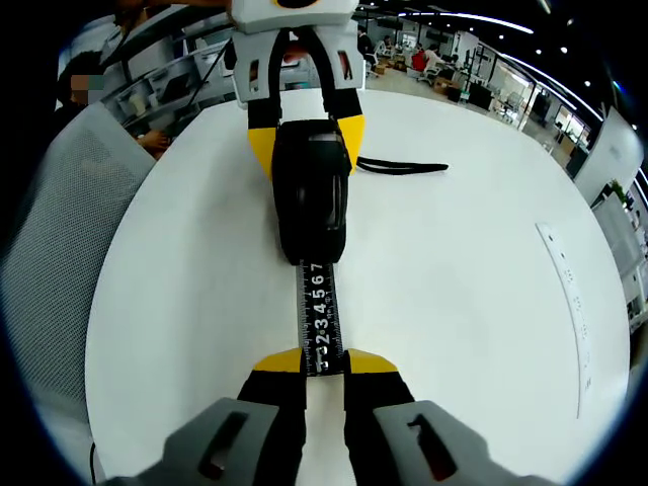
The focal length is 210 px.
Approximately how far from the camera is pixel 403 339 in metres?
0.128

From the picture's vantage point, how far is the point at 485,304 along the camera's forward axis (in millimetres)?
138

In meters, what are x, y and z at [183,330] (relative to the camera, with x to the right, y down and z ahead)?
(-0.107, 0.060, 0.126)

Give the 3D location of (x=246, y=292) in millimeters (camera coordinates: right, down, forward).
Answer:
(-58, 30, 145)

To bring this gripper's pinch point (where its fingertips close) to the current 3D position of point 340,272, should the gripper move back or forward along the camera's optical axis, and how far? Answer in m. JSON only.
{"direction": "forward", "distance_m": 0.029}

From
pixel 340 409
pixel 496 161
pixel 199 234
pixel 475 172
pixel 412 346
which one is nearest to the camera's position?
pixel 340 409

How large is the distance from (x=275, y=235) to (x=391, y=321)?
0.111 m

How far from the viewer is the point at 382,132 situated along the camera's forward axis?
0.273 metres

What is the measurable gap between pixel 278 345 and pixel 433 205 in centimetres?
18.8

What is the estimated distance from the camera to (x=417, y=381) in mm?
112

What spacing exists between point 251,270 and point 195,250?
0.201 feet

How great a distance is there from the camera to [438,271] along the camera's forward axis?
154 millimetres

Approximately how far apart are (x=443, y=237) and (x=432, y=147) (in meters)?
0.171

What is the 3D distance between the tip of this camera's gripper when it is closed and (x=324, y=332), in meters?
0.015

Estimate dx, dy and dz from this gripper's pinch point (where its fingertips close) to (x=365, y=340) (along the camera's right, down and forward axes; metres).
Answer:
(0.020, -0.004, 0.003)

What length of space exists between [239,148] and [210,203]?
0.106 m

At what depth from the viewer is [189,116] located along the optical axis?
1.079 meters

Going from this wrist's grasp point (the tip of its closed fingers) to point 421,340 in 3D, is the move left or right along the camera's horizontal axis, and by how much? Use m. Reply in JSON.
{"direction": "right", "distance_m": 0.060}

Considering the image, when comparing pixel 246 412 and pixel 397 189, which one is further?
pixel 397 189

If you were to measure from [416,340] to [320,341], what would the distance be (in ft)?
0.215

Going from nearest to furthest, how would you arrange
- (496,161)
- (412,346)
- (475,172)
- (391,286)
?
(412,346)
(391,286)
(475,172)
(496,161)

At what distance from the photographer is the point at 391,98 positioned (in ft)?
1.245

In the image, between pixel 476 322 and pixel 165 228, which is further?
pixel 165 228

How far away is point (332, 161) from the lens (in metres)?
0.109

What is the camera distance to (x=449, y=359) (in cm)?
11.7

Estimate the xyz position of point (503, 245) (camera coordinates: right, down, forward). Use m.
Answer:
(0.186, -0.005, 0.169)

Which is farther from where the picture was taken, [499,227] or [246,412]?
[499,227]
